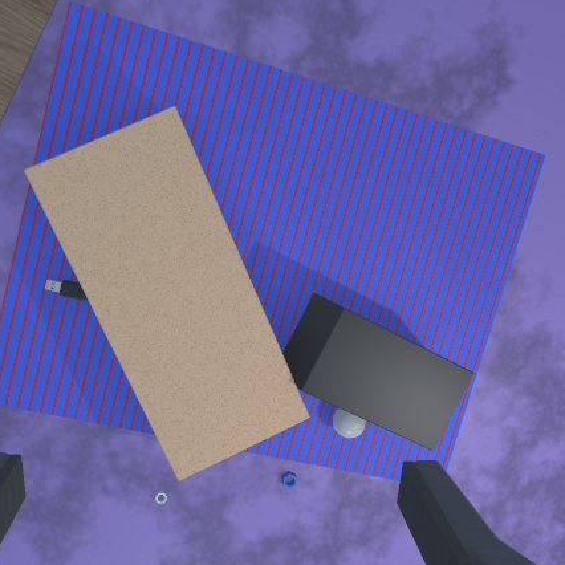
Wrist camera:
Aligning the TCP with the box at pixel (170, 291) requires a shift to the left.
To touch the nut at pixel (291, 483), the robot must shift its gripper 66 millimeters right, 245 millimeters down and 296 millimeters forward.
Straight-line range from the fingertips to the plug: 323 millimeters.
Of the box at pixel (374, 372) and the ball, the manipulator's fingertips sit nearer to the box.
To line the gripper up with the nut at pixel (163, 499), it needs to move 51 millimeters left.
